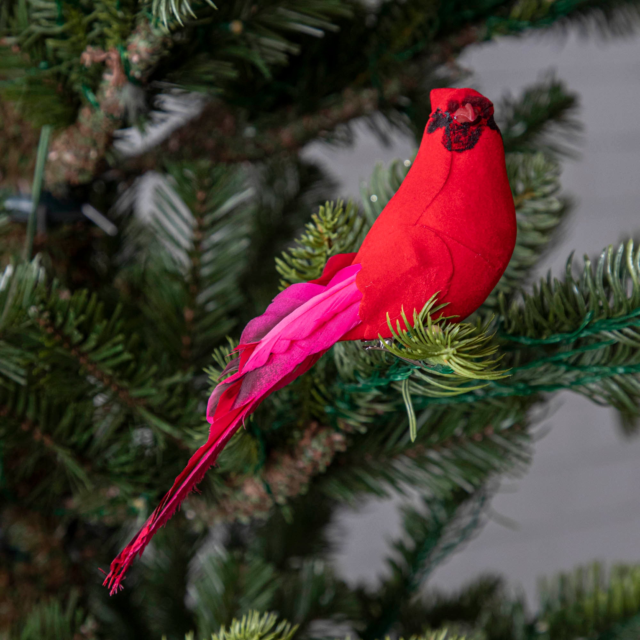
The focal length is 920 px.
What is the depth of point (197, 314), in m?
0.39
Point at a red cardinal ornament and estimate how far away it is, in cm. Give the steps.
Pixel: (373, 281)
Endpoints: (104, 580), (500, 135)
Size in pixels = sqrt((500 - 104)^2 + (580 - 135)^2) = 596 px
Actual size ≈ 18.5 cm
Depth = focal length * actual size / size in pixels = 920 * 18.5 / 596 = 28.6 cm
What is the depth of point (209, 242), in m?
0.39
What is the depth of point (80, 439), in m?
0.38
